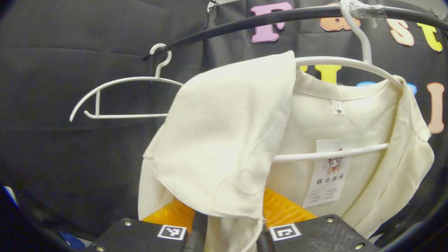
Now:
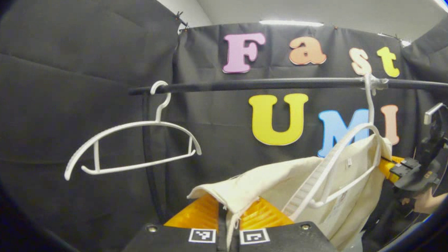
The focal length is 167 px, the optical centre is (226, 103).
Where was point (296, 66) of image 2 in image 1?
[328, 33]
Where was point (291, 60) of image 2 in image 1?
[322, 26]
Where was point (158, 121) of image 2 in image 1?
[157, 77]
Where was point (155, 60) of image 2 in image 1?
[185, 36]
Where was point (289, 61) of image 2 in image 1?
[320, 27]
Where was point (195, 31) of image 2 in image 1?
[223, 7]
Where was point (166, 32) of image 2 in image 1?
[194, 11]
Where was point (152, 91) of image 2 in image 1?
[152, 52]
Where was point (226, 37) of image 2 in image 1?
[252, 8]
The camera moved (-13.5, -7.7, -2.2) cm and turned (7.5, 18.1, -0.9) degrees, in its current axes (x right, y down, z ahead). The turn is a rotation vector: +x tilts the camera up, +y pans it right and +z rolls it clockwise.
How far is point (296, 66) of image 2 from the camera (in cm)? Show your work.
Same point in image 1: (328, 33)
Lens distortion: too large to triangulate
Depth by eye ~ 101.1 cm
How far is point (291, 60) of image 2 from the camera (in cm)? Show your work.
Same point in image 1: (322, 26)
Lens distortion: too large to triangulate
Depth by eye ~ 103.7 cm
